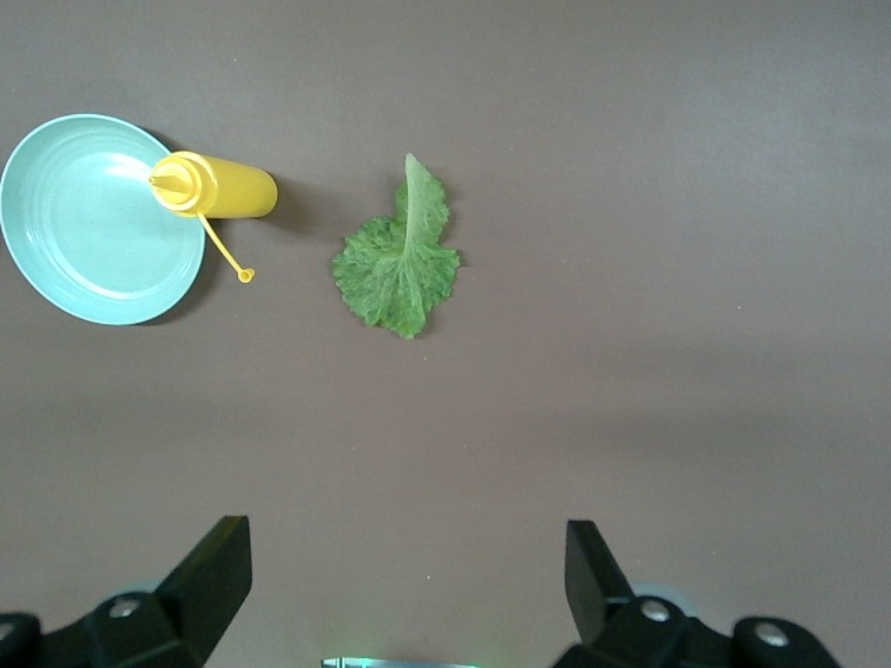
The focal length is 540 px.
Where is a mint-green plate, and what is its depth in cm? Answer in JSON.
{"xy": [93, 242], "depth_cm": 53.8}
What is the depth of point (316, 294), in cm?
55.1
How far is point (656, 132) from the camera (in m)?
0.505
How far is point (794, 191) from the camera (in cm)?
51.3
